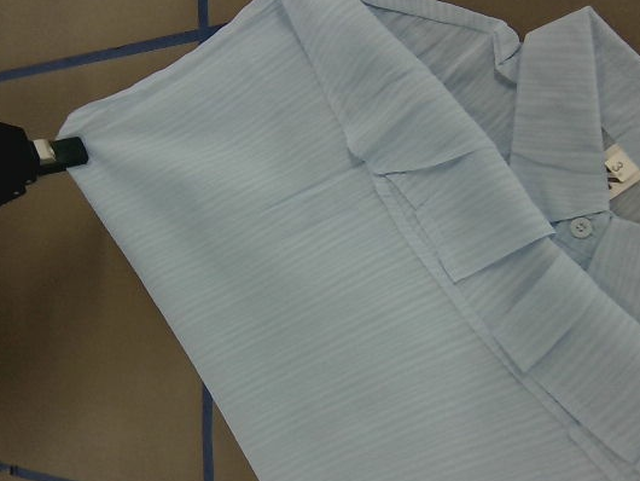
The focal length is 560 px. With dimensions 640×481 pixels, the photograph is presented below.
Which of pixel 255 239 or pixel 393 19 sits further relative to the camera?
pixel 255 239

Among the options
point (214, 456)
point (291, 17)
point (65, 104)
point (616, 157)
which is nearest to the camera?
point (616, 157)

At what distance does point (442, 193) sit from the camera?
1.185 feet

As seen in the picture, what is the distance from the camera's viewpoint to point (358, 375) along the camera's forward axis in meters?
0.388

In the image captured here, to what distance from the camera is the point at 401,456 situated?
37.7cm

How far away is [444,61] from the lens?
367 millimetres

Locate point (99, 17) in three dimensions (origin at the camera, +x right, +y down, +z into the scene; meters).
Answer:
(-0.199, -0.201, 0.499)

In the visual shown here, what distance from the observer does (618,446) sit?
32.5 centimetres

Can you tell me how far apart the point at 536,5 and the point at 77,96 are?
1.297ft

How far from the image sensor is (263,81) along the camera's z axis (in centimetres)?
41.4

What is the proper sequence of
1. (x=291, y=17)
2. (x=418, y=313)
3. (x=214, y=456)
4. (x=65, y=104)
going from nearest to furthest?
(x=418, y=313)
(x=291, y=17)
(x=214, y=456)
(x=65, y=104)

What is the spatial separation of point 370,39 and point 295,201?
12.2 cm

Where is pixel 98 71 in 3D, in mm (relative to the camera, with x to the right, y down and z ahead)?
(-200, -152, 500)

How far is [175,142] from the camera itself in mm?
446

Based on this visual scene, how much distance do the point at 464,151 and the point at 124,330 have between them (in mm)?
326

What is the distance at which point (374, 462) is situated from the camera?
0.384 meters

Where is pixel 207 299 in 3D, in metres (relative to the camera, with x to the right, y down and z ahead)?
(-0.088, 0.046, 0.439)

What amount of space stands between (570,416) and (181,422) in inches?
11.73

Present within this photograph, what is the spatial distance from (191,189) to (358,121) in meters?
0.143

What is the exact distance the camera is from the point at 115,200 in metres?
0.467

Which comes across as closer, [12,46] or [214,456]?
[214,456]

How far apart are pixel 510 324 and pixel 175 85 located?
0.310m

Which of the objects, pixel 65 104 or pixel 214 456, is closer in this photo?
pixel 214 456
